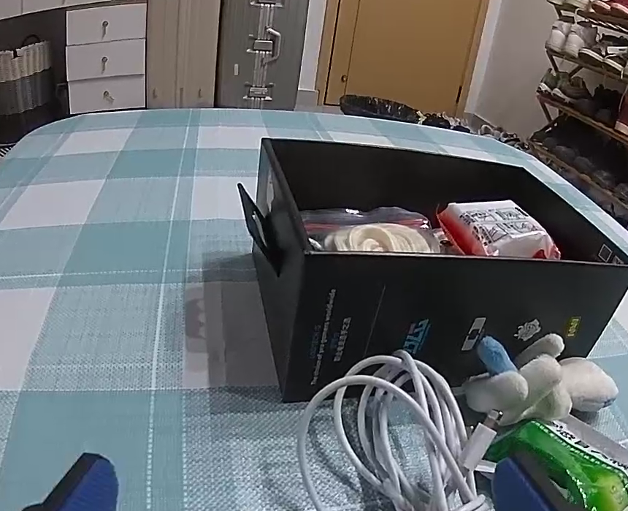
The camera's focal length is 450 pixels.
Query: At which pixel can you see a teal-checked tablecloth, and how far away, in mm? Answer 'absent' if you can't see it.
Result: column 31, row 294, 213 millimeters
